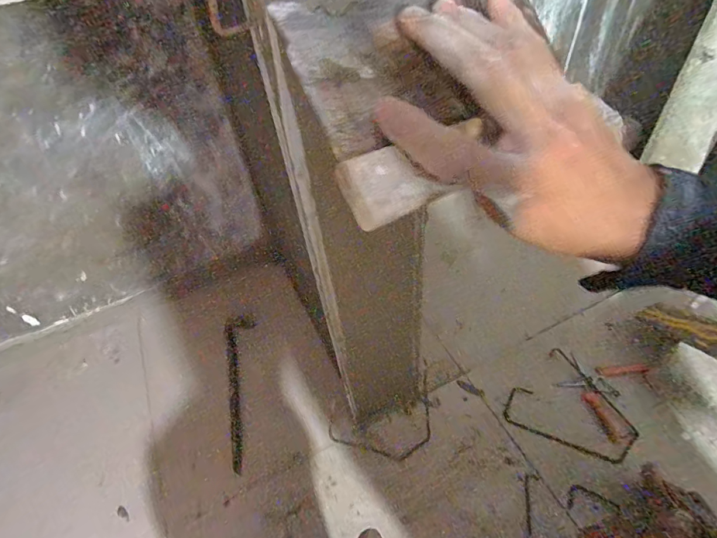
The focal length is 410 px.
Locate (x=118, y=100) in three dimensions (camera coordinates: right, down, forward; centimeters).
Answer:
(-40.4, -28.4, 68.3)

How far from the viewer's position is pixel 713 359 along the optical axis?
69.2 cm

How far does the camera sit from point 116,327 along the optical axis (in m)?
0.962

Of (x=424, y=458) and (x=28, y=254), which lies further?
(x=28, y=254)

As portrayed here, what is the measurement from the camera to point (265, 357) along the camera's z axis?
0.861 meters

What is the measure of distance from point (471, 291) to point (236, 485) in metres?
0.595

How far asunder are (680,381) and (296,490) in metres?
0.690

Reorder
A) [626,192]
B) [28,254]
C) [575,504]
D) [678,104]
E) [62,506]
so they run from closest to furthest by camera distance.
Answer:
[626,192] < [575,504] < [62,506] < [28,254] < [678,104]

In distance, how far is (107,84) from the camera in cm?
66.2

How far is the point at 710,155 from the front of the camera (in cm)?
89.1

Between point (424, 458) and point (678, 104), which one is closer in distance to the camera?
point (424, 458)

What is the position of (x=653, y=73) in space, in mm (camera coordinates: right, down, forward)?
(662, -439, 911)

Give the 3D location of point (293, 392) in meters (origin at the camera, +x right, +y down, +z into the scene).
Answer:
(-0.130, 0.248, 0.816)

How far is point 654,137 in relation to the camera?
97.6 cm

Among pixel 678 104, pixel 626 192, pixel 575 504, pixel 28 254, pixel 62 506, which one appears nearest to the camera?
pixel 626 192

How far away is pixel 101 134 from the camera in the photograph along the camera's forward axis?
2.291ft

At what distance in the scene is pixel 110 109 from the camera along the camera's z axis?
686mm

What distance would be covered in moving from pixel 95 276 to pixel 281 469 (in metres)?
0.566

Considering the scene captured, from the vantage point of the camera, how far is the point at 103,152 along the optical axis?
2.365ft

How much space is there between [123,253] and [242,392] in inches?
15.45

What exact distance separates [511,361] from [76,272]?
92.1cm

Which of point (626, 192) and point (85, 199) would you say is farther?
point (85, 199)

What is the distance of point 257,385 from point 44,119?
0.593m
